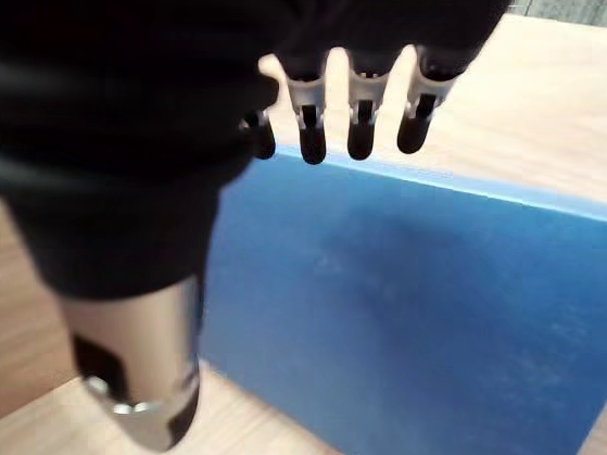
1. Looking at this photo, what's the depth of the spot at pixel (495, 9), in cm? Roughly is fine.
Close to 7 cm.
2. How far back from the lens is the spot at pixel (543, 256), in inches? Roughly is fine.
Around 6 in.
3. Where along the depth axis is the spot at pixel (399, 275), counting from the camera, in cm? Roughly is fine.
That's 19 cm.
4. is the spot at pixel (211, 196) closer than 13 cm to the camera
yes
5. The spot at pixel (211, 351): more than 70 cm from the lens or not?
no
